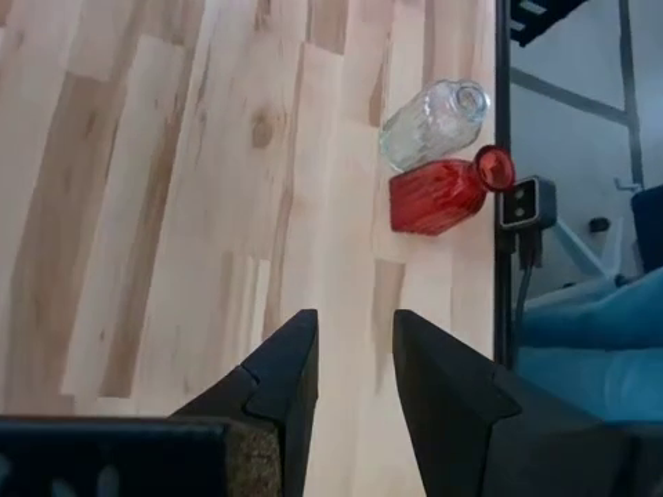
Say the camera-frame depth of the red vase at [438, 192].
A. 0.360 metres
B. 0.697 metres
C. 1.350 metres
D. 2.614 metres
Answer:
A
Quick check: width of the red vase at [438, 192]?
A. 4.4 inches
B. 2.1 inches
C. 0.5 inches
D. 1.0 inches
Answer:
B
